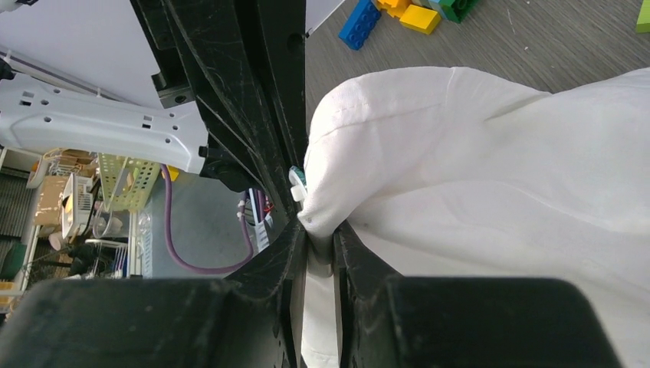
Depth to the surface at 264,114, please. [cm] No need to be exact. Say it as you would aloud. Fourteen centimetres.
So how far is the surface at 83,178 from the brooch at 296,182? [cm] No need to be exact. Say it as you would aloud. Three hundred one centimetres.
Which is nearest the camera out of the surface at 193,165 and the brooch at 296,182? The brooch at 296,182.
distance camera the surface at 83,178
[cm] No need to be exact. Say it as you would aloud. Two hundred fifty-two centimetres.
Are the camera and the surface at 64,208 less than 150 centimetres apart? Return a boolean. False
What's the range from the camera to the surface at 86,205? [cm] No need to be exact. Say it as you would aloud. Two hundred forty centimetres.
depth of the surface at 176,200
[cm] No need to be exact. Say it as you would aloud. Seventy-five centimetres.
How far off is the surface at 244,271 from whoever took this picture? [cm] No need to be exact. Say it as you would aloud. Eight centimetres.
